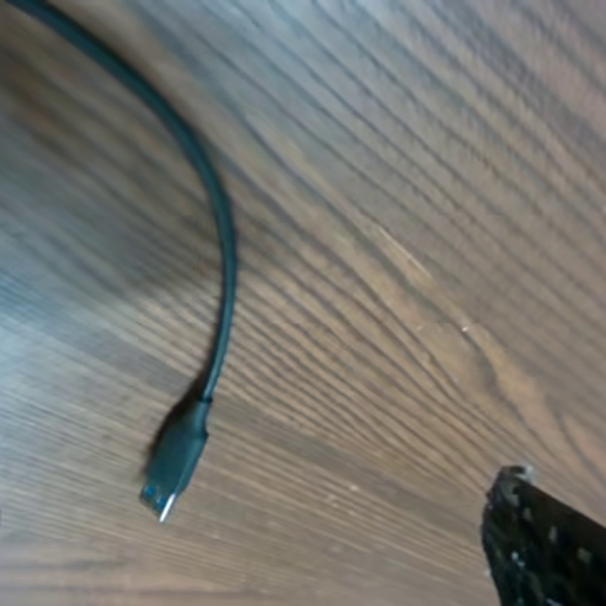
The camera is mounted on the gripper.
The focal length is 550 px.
Q: What gripper opening do I need for the plug (inches)? Number only.
A: 0.6
Q: camera to the plug distance pls
(in inches) Number only.
A: 6.9
